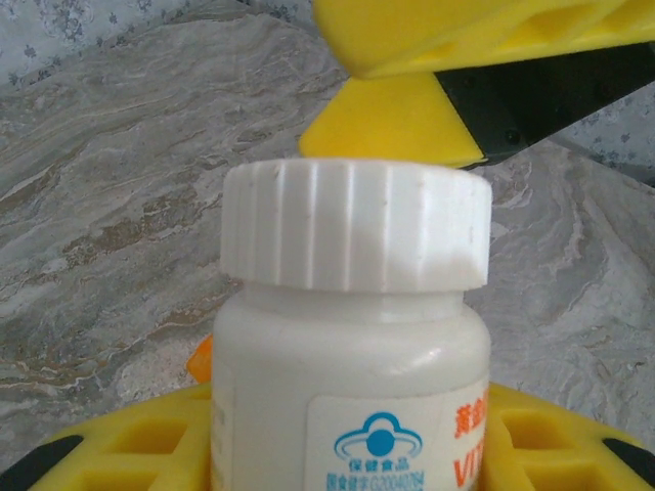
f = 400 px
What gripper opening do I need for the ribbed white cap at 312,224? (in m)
Roughly 0.017 m.

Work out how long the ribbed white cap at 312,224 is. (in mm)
Around 43 mm, longest side.

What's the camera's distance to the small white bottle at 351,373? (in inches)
It's 2.1 in away.

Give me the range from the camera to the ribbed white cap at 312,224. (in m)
It's roughly 0.053 m from the lens.

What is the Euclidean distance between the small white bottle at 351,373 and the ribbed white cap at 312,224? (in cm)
It's about 2.0 cm.

